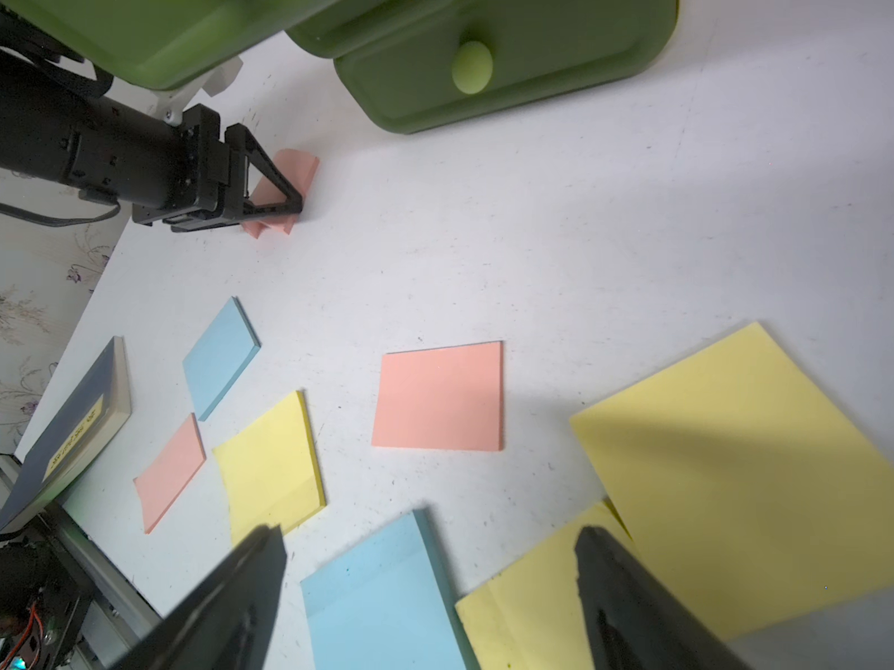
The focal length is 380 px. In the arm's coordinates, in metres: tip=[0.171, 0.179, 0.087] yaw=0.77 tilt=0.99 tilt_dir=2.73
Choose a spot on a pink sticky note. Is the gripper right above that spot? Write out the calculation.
Pink sticky note: at (441, 387)
Spot straight below the gripper: (522, 534)
Offset right in the image: about -0.037 m
Offset up in the image: about 0.067 m
Image right, in the arm's axes = (cos(yaw), sin(yaw)) = (cos(0.77), sin(0.77)) = (0.718, 0.696)
Image up, in the arm's axes = (-sin(yaw), cos(yaw)) = (-0.696, 0.718)
Move = offset right * image right + offset up * image up = -0.037 * (0.718, 0.696) + 0.067 * (-0.696, 0.718) = (-0.073, 0.022) m
Target = tip + move = (0.171, 0.179) + (-0.073, 0.022) = (0.098, 0.201) m
Length of the move = sqrt((-0.073)^2 + 0.022^2) = 0.076 m
Lined up (within 0.02 m)? 0.076 >= 0.02, so no
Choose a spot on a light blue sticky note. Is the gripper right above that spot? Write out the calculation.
Light blue sticky note: at (381, 615)
Spot straight below the gripper: (522, 534)
Offset right in the image: about -0.067 m
Offset up in the image: about -0.034 m
Image right, in the arm's axes = (cos(yaw), sin(yaw)) = (cos(0.77), sin(0.77)) = (0.718, 0.696)
Image up, in the arm's axes = (-sin(yaw), cos(yaw)) = (-0.696, 0.718)
Move = offset right * image right + offset up * image up = -0.067 * (0.718, 0.696) + (-0.034) * (-0.696, 0.718) = (-0.024, -0.071) m
Target = tip + move = (0.171, 0.179) + (-0.024, -0.071) = (0.147, 0.108) m
Length of the move = sqrt((-0.024)^2 + (-0.071)^2) = 0.075 m
Lined up (within 0.02 m)? 0.075 >= 0.02, so no
